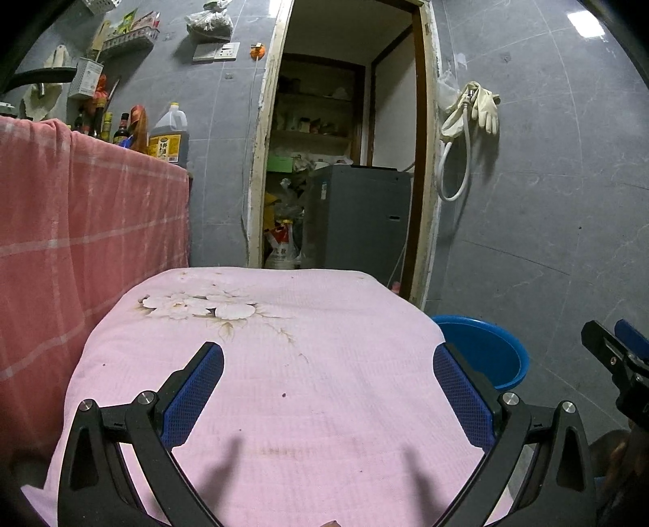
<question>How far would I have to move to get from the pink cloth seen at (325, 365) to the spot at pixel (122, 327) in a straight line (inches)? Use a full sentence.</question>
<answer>Measured in 3D, the distance from the pink cloth seen at (325, 365) to the spot at pixel (122, 327) is 9.2 in.</answer>
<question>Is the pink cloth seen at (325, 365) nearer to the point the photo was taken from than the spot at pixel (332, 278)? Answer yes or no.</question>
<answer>Yes</answer>
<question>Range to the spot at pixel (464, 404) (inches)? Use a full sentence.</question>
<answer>From the lens, the spot at pixel (464, 404) is about 2.9 in away.</answer>
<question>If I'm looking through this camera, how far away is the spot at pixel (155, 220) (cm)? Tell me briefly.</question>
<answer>The spot at pixel (155, 220) sits 44.9 cm from the camera.</answer>
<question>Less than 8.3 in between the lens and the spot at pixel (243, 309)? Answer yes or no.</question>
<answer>No</answer>
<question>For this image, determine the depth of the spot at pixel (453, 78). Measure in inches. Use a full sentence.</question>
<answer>Along the camera's viewing axis, the spot at pixel (453, 78) is 29.8 in out.</answer>
